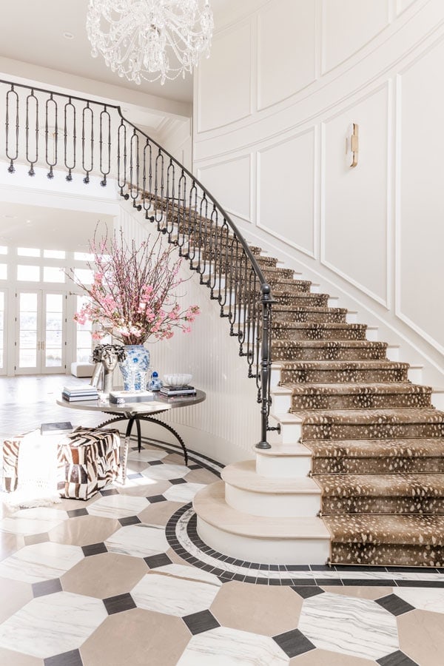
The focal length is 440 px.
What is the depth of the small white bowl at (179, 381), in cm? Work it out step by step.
Edge pixels: (163, 381), (192, 379)
True span ~ 25.8 cm
Span in pixels = sqrt((192 - 163)**2 + (381 - 379)**2) = 29 px
Distance from the camera = focal length * true span / span in pixels = 440 * 25.8 / 29 = 391.4 cm
